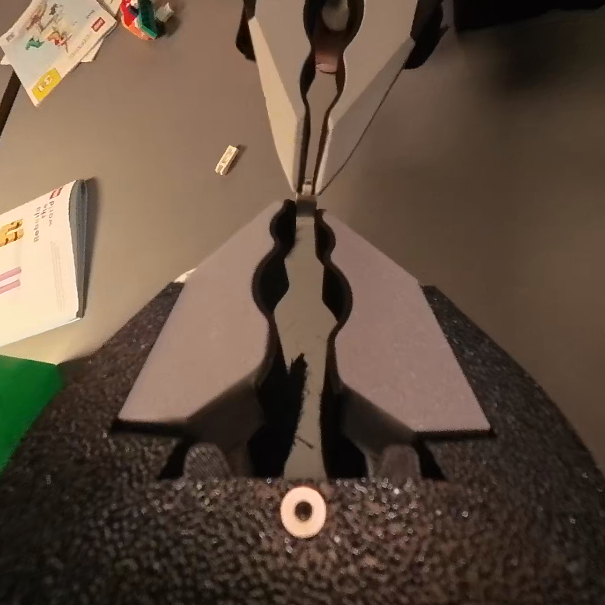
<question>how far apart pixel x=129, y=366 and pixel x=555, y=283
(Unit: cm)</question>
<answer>19.4 centimetres.</answer>
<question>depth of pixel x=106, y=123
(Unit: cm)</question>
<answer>33.1 centimetres.</answer>
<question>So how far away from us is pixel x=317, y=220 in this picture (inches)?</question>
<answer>5.1 inches.</answer>
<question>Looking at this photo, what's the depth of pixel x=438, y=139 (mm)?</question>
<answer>220 millimetres.</answer>
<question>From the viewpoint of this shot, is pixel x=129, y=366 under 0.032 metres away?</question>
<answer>No.</answer>
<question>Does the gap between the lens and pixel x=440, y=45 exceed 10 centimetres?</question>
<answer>Yes.</answer>
